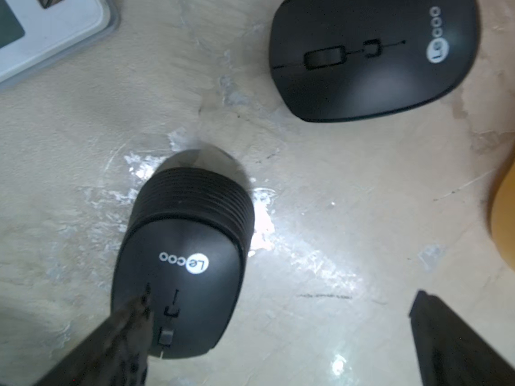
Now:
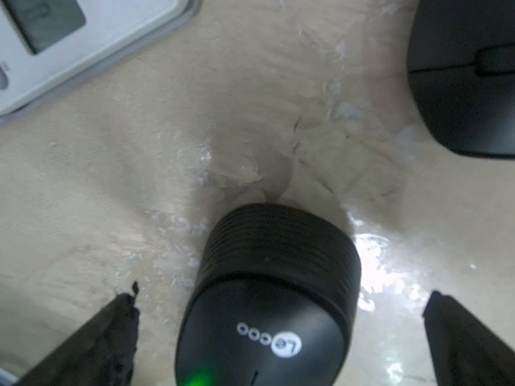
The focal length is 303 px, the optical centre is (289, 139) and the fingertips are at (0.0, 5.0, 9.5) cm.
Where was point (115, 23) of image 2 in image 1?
[50, 35]
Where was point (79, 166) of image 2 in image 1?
[15, 154]
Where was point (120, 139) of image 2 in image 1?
[53, 128]
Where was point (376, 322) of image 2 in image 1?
[273, 256]
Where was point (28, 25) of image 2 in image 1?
out of view
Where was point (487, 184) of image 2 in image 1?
[334, 143]
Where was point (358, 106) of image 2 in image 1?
[244, 94]
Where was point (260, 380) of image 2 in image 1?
[180, 296]
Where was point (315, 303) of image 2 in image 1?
[217, 230]
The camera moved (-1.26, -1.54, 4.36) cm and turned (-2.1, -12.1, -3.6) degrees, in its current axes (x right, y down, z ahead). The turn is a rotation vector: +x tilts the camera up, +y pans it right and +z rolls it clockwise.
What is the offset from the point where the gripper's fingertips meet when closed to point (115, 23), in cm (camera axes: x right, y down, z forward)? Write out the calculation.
In image 1: (50, 35)
Lens distortion: small
Without the rotation = (50, 35) rotated by (2.1, 12.1, 3.6) degrees = (144, 25)
Shift in x = 144 − 115 = 29 px
Pixels from centre = 144 − 289 = -145 px
Depth = (focal length × move right − pixels from centre × move ahead) / shift = (303 × (-1.26) − (-145) × 4.36) / 29 = (-381.78 − (-632.2)) / 29 = 250.42 / 29 = 8.6 cm
Right of the camera ≈ -4.9 cm
Down from the camera ≈ -3.1 cm
From the fingertips = (right, down, depth) − fingertips = (-4.9, -3.1, 8.6) − (0.0, 5.0, 9.5) = (-4.9, -8.1, -0.9) cm
Is that point where the fingertips would close? no
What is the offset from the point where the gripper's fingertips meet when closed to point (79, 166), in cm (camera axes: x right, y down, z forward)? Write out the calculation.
In image 1: (15, 154)
Lens distortion: small
Without the rotation = (15, 154) rotated by (2.1, 12.1, 3.6) degrees = (114, 129)
Shift in y = 129 − 166 = -37 px
Pixels from centre = 129 − 139 = -10 px
Depth = (focal length × move down − pixels from centre × move ahead) / shift = (303 × (-1.54) − (-10) × 4.36) / (-37) = (-466.62 − (-43.6)) / (-37) = -423.02 / (-37) = 11.4 cm
Right of the camera = (x − centre x) × depth / focal length = (79 − 289) × 11.4 / 303 = -7.9 cm
Down from the camera = (y − centre y) × depth / focal length = (166 − 139) × 11.4 / 303 = 1.0 cm
From the fingertips = (right, down, depth) − fingertips = (-7.9, 1.0, 11.4) − (0.0, 5.0, 9.5) = (-7.9, -4.0, 1.9) cm
Is that point where the fingertips would close? no
